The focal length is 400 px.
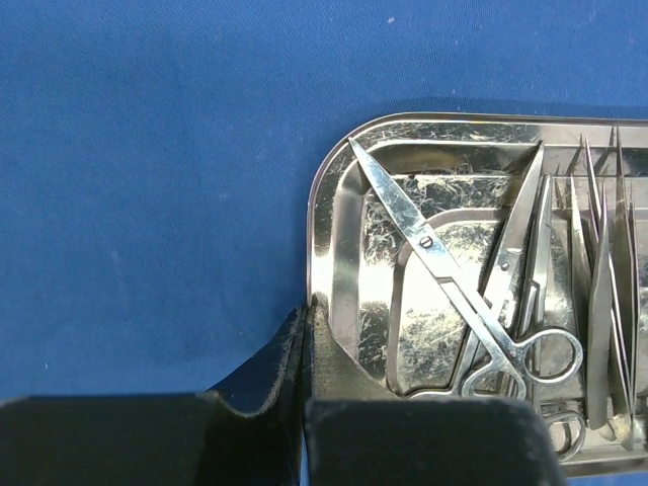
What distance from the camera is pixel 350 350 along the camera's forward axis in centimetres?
15.6

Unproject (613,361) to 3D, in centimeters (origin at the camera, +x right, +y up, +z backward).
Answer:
(12.3, -5.0, -16.9)

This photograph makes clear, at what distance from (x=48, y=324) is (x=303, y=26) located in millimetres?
141

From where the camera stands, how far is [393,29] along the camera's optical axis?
13.0 centimetres

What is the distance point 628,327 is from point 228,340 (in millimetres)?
167

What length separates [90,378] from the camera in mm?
155

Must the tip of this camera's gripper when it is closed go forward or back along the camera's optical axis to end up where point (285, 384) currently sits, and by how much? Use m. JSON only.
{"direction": "back", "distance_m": 0.070}

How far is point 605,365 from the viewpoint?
0.170 meters

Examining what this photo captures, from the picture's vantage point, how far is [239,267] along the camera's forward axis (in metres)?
0.149

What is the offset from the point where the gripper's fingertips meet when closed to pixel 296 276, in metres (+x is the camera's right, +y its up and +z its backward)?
(-0.005, 0.013, -0.004)

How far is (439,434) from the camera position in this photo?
32mm

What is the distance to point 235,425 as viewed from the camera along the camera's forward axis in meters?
0.041

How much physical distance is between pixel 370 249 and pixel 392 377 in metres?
0.056

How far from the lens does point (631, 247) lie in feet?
0.503

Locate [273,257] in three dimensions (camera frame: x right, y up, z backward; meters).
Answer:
(-0.021, -0.004, -0.149)

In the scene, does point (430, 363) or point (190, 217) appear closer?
point (190, 217)

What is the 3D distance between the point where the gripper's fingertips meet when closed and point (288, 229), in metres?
0.032

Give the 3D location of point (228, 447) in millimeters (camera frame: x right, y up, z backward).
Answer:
(-10, -20, -39)

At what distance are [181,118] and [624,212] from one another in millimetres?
168

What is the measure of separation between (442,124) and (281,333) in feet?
0.286

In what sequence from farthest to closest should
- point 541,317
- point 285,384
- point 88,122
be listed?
point 541,317, point 88,122, point 285,384

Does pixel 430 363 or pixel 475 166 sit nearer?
pixel 475 166

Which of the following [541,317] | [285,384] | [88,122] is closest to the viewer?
[285,384]

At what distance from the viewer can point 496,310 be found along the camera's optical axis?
15.7 centimetres

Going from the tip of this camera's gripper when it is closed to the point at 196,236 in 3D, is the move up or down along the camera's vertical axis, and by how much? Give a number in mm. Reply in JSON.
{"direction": "up", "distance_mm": 28}

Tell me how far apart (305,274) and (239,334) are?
3.6 cm
